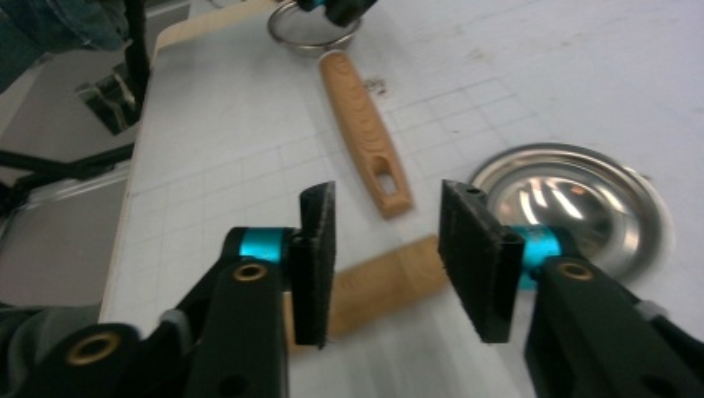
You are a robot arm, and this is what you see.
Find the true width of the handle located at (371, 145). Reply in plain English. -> Around 2.1 cm, I'd say.
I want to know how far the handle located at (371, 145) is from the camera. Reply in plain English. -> About 18.0 cm from the camera.
